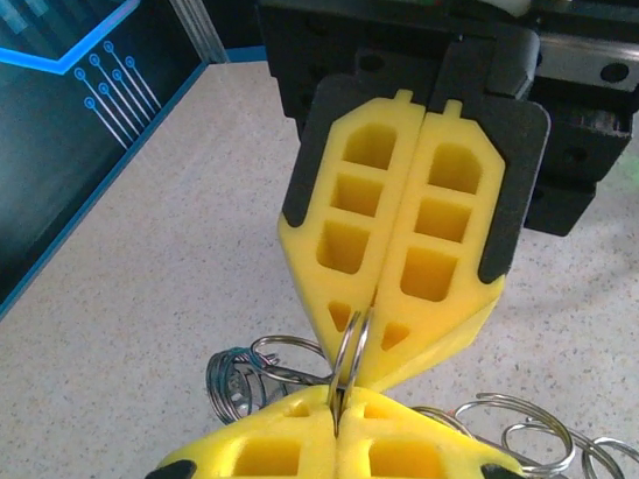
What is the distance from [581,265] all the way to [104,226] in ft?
1.95

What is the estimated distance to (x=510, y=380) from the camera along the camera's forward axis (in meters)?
0.35

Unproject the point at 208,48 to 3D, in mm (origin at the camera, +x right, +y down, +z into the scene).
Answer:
(-217, -374, 896)

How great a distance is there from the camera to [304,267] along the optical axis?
0.10m

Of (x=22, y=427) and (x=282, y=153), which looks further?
(x=282, y=153)

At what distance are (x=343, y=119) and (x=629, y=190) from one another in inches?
17.33

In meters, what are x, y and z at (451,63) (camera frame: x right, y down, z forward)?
(0.030, -0.039, 0.101)

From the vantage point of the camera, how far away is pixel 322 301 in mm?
96

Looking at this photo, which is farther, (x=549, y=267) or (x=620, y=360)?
(x=549, y=267)

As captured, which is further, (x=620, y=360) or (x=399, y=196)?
(x=620, y=360)

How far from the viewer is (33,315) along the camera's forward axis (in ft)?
1.88

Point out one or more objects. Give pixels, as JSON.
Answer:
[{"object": "keyring", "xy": [351, 344]}]

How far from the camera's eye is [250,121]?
705mm

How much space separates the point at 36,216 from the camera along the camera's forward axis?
0.66 m

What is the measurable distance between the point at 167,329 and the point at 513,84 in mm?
465

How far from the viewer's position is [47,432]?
45.4 centimetres

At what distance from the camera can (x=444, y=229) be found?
0.325 feet

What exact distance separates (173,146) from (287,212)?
2.227 feet
